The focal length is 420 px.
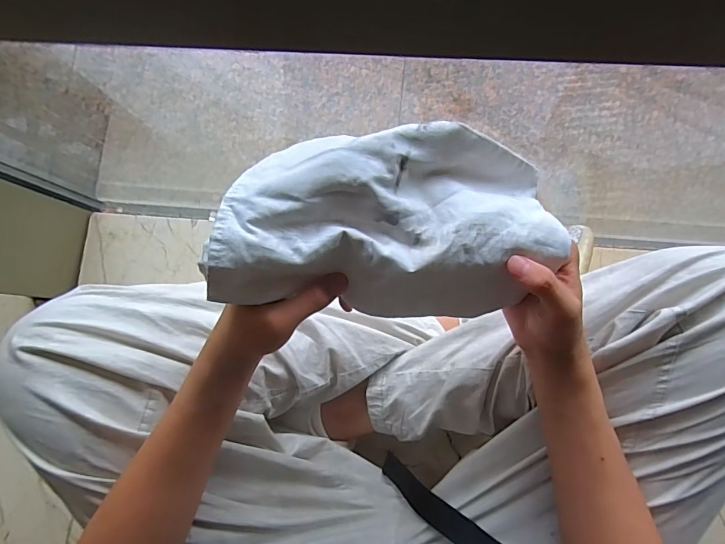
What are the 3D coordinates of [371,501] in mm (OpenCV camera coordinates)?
(12, 241, 441)

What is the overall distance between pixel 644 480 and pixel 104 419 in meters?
0.473

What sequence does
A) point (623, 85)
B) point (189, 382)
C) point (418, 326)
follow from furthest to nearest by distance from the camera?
1. point (623, 85)
2. point (418, 326)
3. point (189, 382)

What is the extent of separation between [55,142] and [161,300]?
94.9 centimetres

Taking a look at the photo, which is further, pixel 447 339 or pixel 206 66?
pixel 206 66

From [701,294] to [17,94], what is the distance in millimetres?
1482

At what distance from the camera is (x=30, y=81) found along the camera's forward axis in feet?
3.718

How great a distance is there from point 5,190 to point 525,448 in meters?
0.687

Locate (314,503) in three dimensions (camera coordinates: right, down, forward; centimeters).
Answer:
(-4.6, 23.1, 42.4)

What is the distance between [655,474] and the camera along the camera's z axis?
0.349m

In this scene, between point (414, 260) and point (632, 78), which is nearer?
point (414, 260)

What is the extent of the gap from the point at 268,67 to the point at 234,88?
9.7 cm

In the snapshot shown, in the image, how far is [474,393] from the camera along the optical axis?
0.422 m

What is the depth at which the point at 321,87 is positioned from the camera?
99.4cm

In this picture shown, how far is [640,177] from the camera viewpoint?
2.792 feet

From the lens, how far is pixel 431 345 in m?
0.472

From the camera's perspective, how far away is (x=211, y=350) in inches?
12.91

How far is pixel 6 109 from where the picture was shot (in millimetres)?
1144

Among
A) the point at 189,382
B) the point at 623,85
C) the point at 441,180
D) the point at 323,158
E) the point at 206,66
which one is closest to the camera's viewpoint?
the point at 323,158

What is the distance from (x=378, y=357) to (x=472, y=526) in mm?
187

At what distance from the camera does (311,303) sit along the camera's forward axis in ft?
0.989

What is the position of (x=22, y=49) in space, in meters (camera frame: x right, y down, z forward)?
(-0.828, -0.547, 1.099)

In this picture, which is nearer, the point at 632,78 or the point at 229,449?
the point at 229,449
